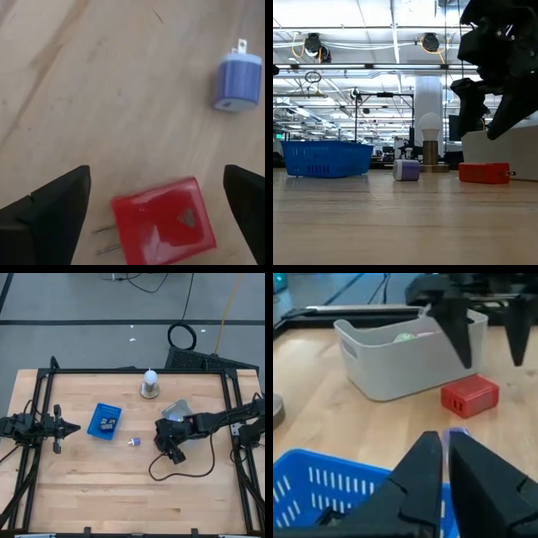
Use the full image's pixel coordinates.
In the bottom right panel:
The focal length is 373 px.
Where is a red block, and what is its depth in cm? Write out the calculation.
Pixel: (469, 394)
Edges: (443, 405), (499, 386)
Span in the image = sqrt((499 - 443)^2 + (405 - 386)^2) = 59 px
Actual span ≈ 7.9 cm
Distance = focal length * actual span / span in the image = 373 * 7.9 / 59 = 49.9 cm
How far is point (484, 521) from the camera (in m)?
0.072
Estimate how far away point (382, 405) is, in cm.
52.3
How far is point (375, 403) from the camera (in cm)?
53.1
